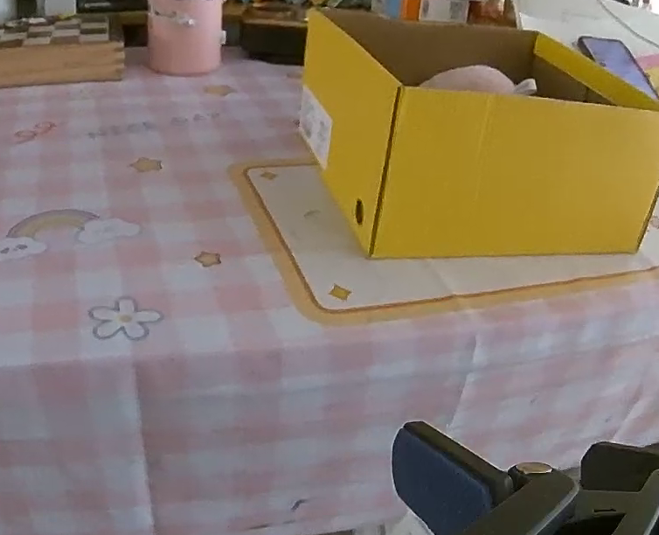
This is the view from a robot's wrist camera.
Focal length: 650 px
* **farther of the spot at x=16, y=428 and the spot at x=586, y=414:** the spot at x=586, y=414
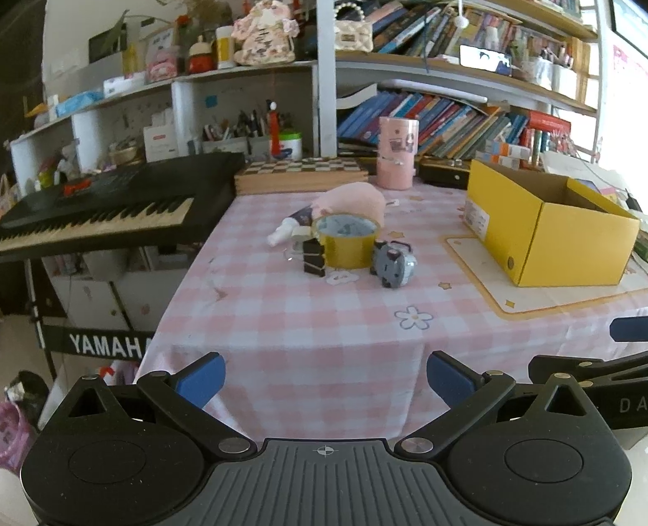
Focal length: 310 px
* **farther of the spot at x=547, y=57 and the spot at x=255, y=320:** the spot at x=547, y=57
